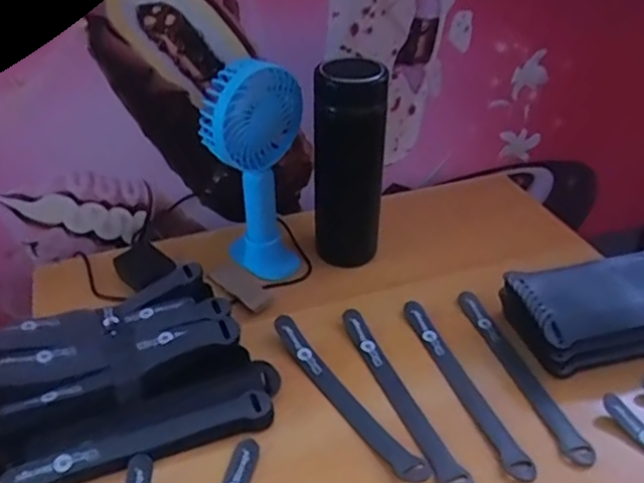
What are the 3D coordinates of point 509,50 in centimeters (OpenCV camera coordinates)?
(28.3, -28.7, 90.3)

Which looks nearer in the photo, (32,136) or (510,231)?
(32,136)

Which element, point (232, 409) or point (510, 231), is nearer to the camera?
point (232, 409)

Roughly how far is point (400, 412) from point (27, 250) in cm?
49.0

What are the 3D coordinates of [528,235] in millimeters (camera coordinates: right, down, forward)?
(260, -7, 755)

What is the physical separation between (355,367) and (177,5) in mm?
436

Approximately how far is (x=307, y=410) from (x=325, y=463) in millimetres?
58

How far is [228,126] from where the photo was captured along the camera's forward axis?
1.889ft

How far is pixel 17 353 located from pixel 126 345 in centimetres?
9.0

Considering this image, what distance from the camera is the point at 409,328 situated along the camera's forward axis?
595mm

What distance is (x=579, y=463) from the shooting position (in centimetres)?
47.6

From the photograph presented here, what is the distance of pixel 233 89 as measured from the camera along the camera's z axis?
1.869 ft

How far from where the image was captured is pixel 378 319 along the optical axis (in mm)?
593

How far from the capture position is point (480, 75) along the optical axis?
35.35 inches

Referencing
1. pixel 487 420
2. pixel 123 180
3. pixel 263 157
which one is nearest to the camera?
pixel 487 420

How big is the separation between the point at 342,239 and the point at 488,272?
0.233 meters

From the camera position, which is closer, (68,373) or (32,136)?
(68,373)

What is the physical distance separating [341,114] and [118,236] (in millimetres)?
332

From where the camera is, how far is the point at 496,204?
0.757 m

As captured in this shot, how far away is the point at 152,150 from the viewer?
709 mm

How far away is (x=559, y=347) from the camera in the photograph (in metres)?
0.526

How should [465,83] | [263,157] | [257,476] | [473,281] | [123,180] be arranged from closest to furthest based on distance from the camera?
[257,476], [263,157], [123,180], [473,281], [465,83]

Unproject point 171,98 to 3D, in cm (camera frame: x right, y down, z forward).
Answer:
(-17.3, -16.5, 68.8)
